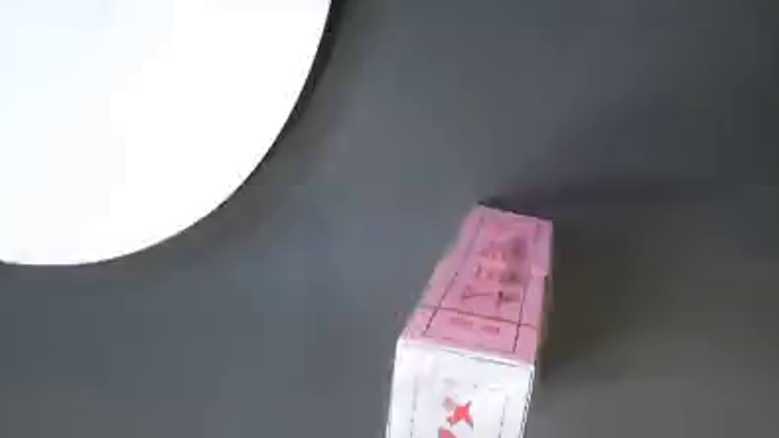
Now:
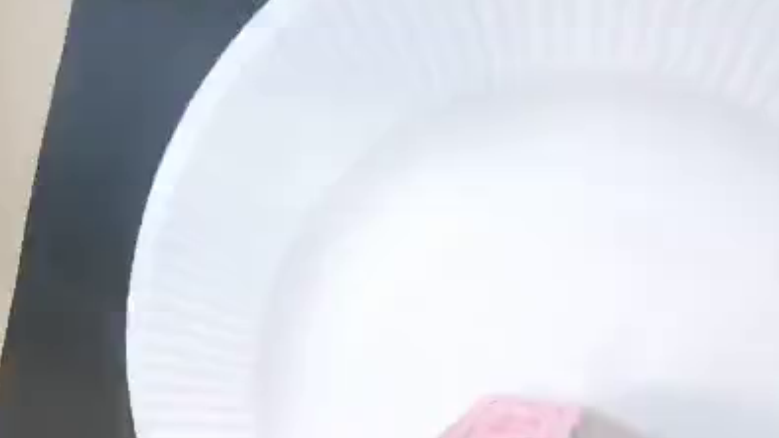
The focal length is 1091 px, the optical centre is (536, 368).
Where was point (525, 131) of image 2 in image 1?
out of view
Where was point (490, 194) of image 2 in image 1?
out of view
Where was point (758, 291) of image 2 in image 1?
out of view
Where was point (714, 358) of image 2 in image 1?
out of view
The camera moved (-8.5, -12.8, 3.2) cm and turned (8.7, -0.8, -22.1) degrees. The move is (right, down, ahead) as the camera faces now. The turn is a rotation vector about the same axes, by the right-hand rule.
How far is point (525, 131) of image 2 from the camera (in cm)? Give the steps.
Same point in image 1: out of view, so can't triangulate
Depth ≈ 16.5 cm
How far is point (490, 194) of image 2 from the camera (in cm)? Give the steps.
Same point in image 1: out of view, so can't triangulate
Depth ≈ 17.1 cm
